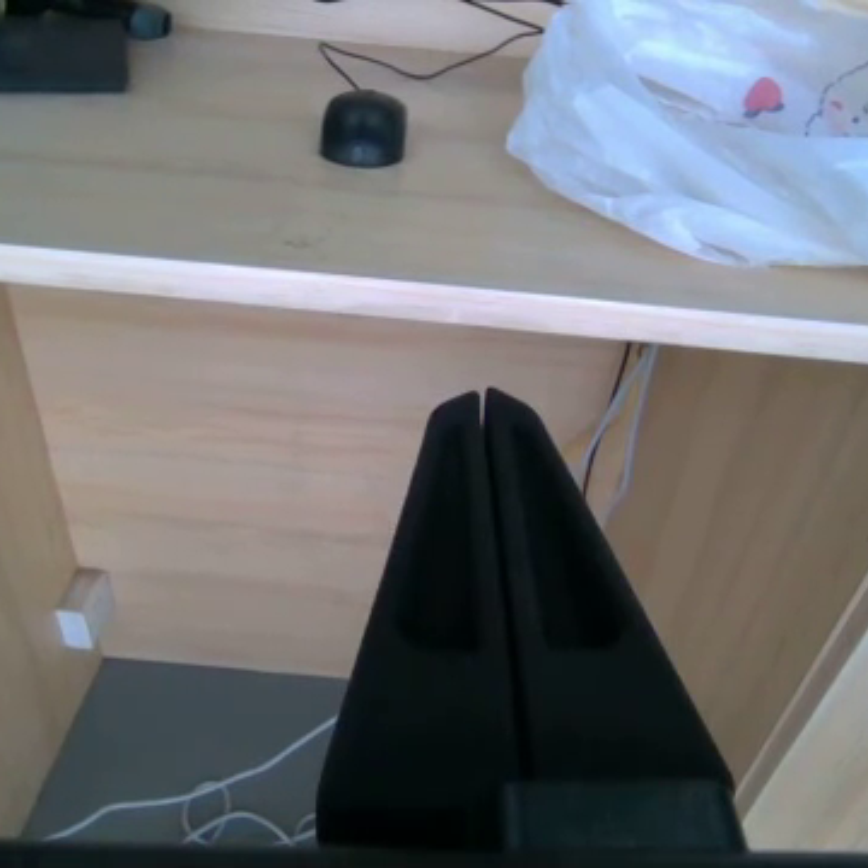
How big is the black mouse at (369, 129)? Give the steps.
True size: about 4.8 cm
Edge pixels: (325, 125), (404, 133)
Size in the image = sqrt((404 - 325)^2 + (133 - 125)^2) = 79 px
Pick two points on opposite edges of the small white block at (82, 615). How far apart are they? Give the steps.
True size: about 11.5 cm
Edge pixels: (68, 645), (104, 572)
Size in the image = sqrt((104 - 68)^2 + (645 - 572)^2) = 81 px
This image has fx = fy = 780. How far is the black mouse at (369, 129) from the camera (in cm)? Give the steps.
Depth = focal length * true size / size in the image = 780 * 4.8 / 79 = 47.4 cm
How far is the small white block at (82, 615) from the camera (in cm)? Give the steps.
Depth = focal length * true size / size in the image = 780 * 11.5 / 81 = 110.7 cm
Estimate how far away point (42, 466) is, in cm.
101.4
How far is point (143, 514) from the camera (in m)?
1.093
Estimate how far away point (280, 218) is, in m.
0.393
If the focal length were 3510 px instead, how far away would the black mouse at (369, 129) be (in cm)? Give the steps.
Depth = focal length * true size / size in the image = 3510 * 4.8 / 79 = 213.3 cm
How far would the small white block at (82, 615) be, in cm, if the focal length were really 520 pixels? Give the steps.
Depth = focal length * true size / size in the image = 520 * 11.5 / 81 = 73.8 cm
